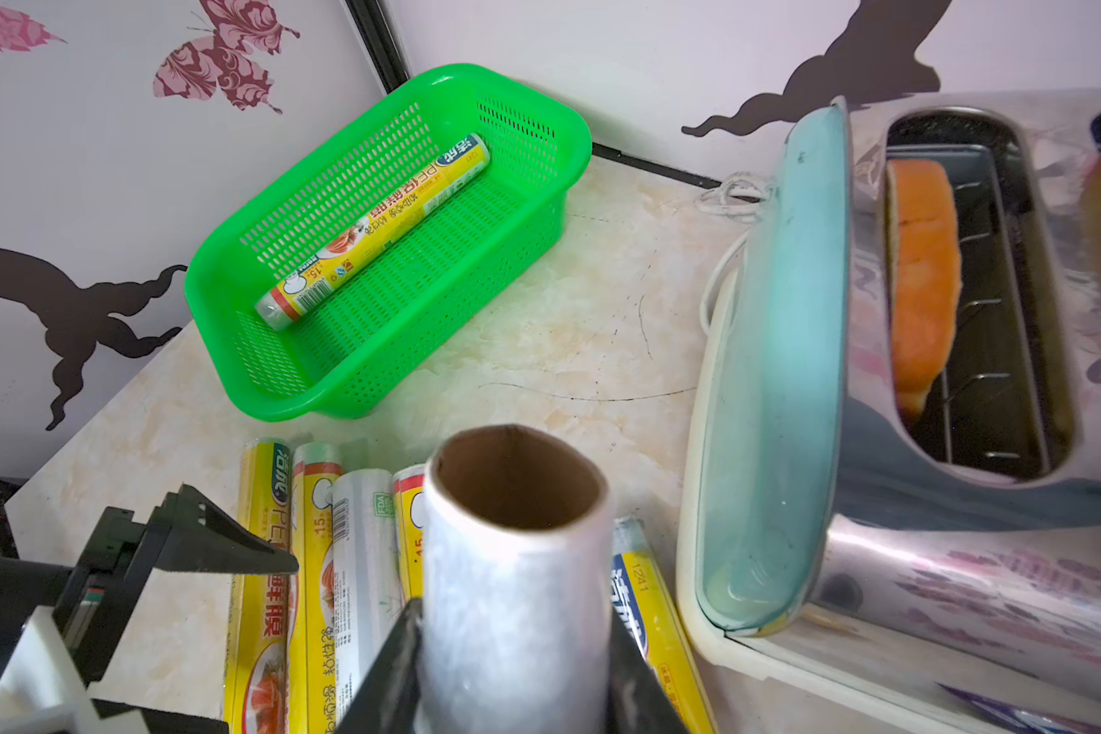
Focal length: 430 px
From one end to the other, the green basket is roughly 37.5 cm.
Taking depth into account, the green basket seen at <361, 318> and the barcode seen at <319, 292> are 5.5 cm apart.
